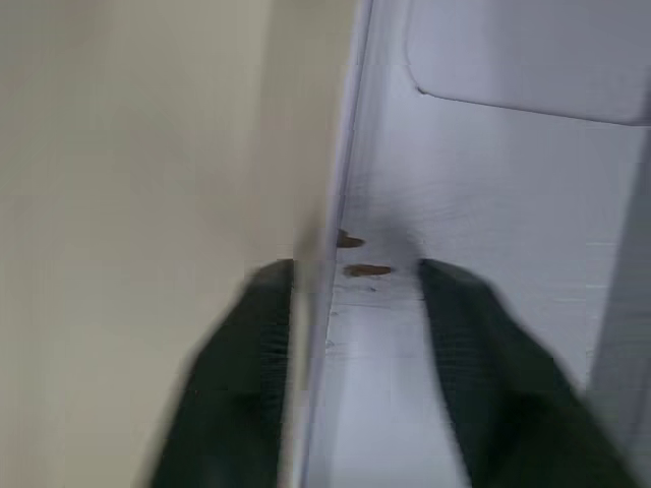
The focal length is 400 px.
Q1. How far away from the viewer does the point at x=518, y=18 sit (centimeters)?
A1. 9.5 centimeters, roughly.

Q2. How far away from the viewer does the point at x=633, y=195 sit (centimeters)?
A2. 9.9 centimeters, roughly.

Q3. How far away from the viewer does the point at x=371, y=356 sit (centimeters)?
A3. 10.3 centimeters, roughly.

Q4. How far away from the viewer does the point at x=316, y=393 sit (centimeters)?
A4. 10.7 centimeters, roughly.

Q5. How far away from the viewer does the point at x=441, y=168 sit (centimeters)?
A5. 9.8 centimeters, roughly.

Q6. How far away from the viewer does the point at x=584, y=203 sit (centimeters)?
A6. 10.1 centimeters, roughly.

